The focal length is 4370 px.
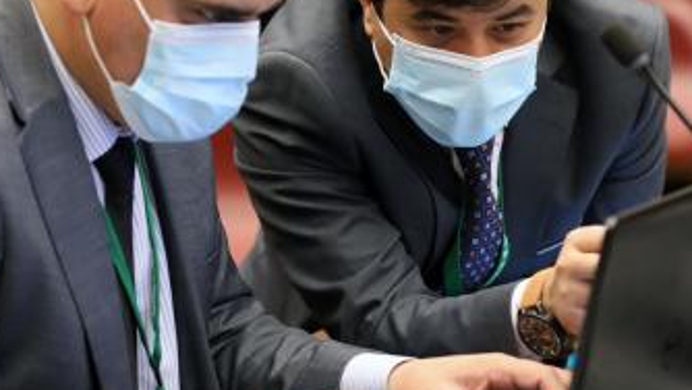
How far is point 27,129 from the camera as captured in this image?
4051 millimetres

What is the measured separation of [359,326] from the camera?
5.14 m

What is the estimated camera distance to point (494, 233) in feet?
17.6

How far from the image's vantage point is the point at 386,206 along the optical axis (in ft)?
17.3

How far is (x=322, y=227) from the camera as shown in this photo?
5231mm

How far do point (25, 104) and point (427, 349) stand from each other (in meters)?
1.04

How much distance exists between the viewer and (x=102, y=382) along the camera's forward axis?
4.18 m

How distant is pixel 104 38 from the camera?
4120 millimetres

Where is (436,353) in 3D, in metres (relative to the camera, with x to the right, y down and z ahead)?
(0.10, 0.18, 4.99)

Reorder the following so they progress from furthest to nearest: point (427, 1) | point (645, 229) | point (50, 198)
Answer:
1. point (427, 1)
2. point (50, 198)
3. point (645, 229)

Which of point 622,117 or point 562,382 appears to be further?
point 622,117

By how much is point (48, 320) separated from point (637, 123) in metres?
1.67

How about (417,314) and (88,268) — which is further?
(417,314)

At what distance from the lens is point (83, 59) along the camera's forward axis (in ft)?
13.7

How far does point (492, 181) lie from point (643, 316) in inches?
72.6

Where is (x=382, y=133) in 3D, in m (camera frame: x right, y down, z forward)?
(0.04, -0.07, 5.23)

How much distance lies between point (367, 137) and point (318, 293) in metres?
0.21

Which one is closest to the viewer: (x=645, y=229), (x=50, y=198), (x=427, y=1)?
(x=645, y=229)

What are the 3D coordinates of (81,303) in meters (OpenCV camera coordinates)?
(-0.25, 0.10, 4.11)

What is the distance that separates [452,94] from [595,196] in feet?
2.29

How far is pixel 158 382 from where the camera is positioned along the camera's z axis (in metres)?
4.47

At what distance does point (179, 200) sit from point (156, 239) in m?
0.11
